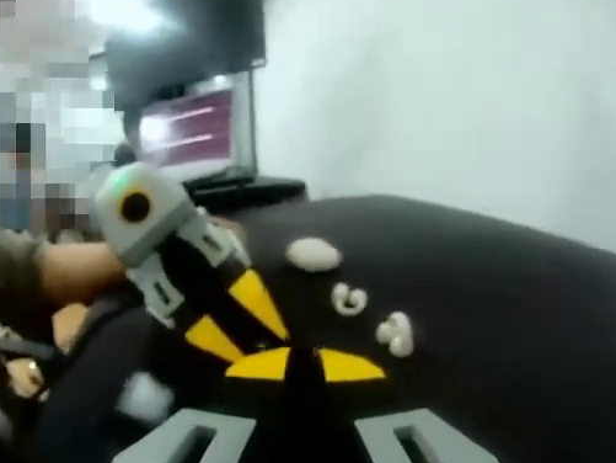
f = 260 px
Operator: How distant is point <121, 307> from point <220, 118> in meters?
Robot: about 0.602 meters
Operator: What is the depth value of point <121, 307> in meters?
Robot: about 0.205 meters
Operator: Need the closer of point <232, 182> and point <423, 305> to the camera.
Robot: point <423, 305>
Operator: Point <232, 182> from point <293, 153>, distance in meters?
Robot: about 0.394 meters
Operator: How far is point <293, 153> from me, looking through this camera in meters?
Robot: about 1.499 meters
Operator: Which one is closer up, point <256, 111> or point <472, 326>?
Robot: point <472, 326>
